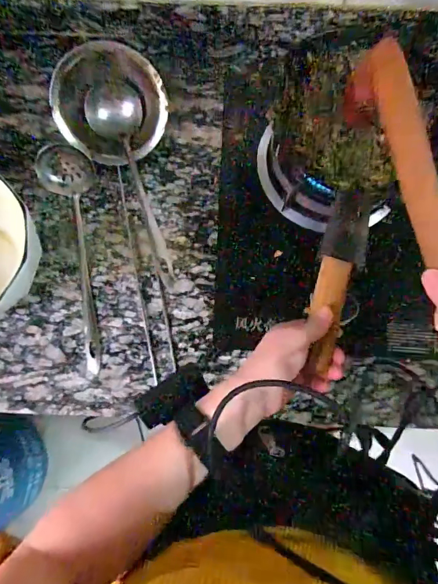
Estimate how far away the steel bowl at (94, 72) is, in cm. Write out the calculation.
Endpoints: (108, 39), (108, 165)
Physical size ≈ 17.8 cm
Apparent size = 165 - 39 = 126 px
Focal length ≈ 390 px
Depth = focal length * physical size / apparent size = 390 * 17.8 / 126 = 55.1 cm
